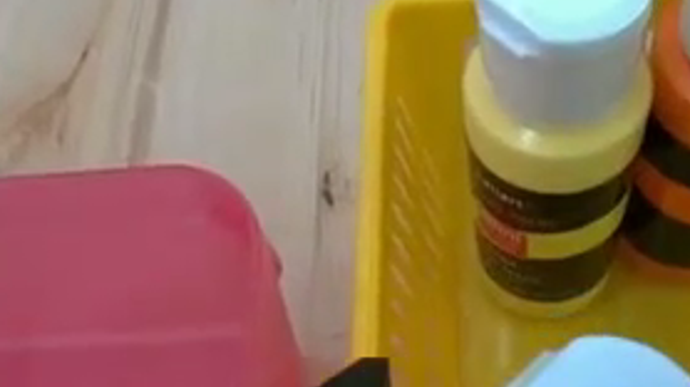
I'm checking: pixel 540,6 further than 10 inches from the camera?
no
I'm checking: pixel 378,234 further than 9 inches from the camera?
no
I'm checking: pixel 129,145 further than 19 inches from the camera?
no
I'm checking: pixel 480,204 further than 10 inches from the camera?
no
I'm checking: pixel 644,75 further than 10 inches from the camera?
no
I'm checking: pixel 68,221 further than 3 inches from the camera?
yes
